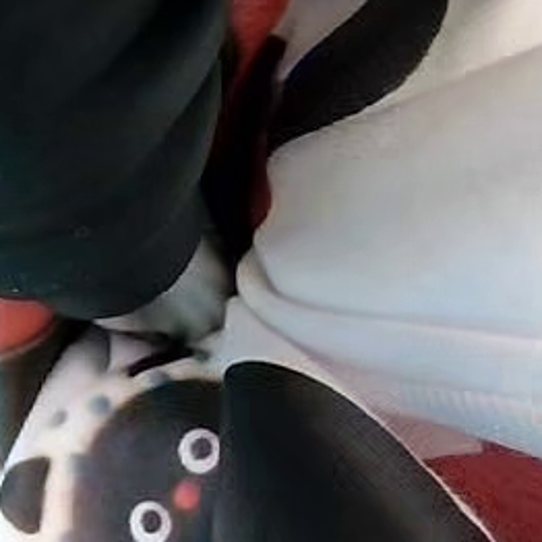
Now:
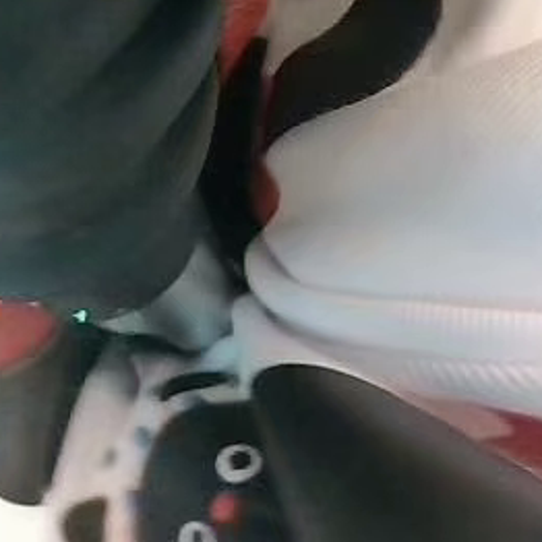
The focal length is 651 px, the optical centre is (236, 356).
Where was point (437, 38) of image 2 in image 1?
moved
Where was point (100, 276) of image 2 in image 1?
on the gripper
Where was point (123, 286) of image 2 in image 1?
on the gripper
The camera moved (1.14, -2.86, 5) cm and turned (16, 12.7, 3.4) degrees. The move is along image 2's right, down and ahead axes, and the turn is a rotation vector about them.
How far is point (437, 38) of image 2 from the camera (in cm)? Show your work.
In image 1: it moved, so can't triangulate
Depth by eye ≈ 7.8 cm
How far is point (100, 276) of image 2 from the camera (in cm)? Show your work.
In image 1: it moves with the camera, so can't triangulate
Depth by eye ≈ 7.2 cm
